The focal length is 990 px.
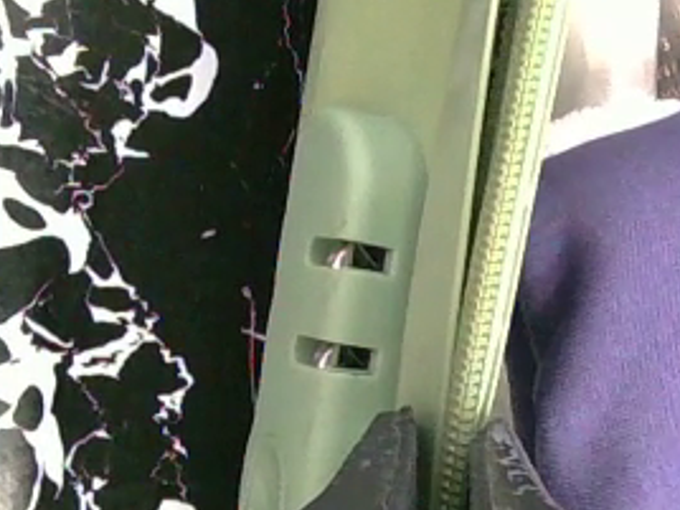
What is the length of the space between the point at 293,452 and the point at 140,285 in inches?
3.83

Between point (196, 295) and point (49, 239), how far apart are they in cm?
3.7

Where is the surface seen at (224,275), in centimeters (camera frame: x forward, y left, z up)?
(25.0, 2.8, -0.5)

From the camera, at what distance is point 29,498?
22.7 centimetres

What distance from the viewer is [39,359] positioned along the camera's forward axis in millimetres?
228

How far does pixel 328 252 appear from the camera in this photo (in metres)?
0.154

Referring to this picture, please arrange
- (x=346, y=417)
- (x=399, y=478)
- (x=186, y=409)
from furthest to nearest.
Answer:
1. (x=186, y=409)
2. (x=346, y=417)
3. (x=399, y=478)

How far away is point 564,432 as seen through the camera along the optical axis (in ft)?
0.538

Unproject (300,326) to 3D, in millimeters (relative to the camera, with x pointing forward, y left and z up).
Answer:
(154, 6, -11)

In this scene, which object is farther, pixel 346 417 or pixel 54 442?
pixel 54 442

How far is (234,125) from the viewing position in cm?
25.1

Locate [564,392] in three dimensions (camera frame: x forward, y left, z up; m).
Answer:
(0.163, -0.038, -0.023)

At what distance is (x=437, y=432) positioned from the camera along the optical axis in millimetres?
131

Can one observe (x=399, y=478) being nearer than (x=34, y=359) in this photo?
Yes

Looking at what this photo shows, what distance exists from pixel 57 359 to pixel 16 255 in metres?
0.025

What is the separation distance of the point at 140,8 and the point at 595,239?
0.419 ft

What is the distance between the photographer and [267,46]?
25.6 cm

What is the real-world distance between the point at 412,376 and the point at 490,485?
0.030 meters

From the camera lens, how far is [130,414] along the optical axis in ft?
0.783

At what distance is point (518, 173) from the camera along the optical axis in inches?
5.05

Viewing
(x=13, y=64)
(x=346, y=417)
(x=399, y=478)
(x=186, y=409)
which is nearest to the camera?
(x=399, y=478)

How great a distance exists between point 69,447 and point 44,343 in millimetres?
25

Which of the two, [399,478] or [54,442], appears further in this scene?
[54,442]
